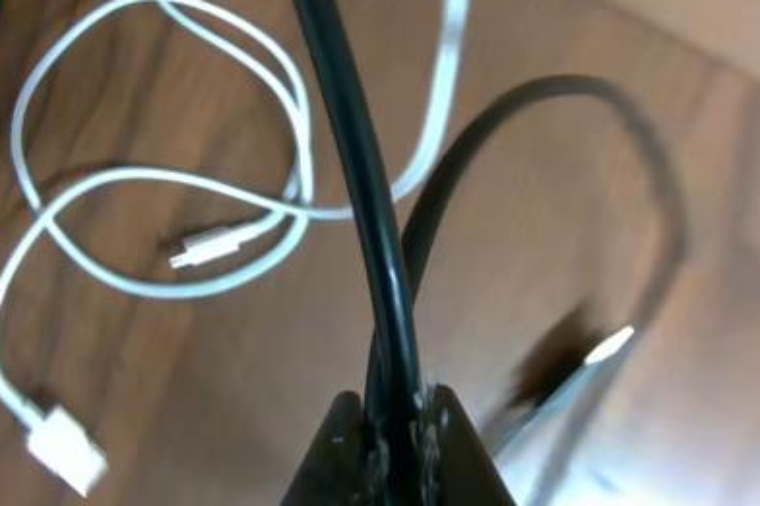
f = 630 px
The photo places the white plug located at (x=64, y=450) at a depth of 8.3 inches.
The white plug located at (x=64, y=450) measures 0.6 inches across.
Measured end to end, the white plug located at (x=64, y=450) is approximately 1.1 inches.
